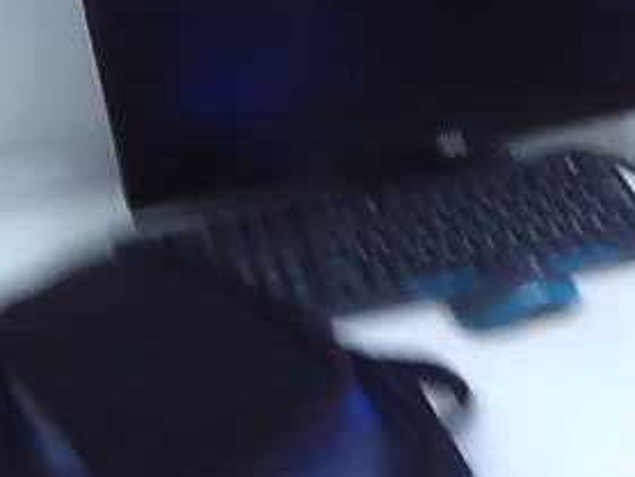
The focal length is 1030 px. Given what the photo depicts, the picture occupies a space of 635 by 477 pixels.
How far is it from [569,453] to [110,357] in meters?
0.283

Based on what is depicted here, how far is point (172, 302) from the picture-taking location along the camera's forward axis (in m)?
0.583

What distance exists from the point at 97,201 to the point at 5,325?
0.336 metres

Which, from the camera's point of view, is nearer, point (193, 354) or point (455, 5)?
point (193, 354)

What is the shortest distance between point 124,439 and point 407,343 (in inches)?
11.77

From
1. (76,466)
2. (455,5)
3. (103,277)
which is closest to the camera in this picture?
(76,466)

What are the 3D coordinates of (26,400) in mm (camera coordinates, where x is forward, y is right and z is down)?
(539, -148, 83)

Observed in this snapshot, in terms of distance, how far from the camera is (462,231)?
835 millimetres

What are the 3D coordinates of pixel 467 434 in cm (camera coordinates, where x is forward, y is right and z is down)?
(65.0, 9.5, 12.5)

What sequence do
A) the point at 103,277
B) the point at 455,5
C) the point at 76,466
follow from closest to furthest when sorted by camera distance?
the point at 76,466 → the point at 103,277 → the point at 455,5

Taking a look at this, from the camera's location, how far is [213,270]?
61.0 centimetres

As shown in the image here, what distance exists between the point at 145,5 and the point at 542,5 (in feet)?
1.037

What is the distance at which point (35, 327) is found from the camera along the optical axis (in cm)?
58.1

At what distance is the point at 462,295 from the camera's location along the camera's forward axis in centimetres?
78.1

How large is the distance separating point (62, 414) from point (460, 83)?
0.458 m

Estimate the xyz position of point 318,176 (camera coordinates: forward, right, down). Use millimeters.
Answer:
(849, 1, -50)

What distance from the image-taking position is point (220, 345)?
0.540 m

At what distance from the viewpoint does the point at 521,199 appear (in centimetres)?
86.1

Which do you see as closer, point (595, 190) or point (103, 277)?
point (103, 277)

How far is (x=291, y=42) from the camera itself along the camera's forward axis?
792mm

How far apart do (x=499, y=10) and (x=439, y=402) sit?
33.7 centimetres

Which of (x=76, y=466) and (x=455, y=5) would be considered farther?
(x=455, y=5)

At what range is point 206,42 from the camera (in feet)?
2.541
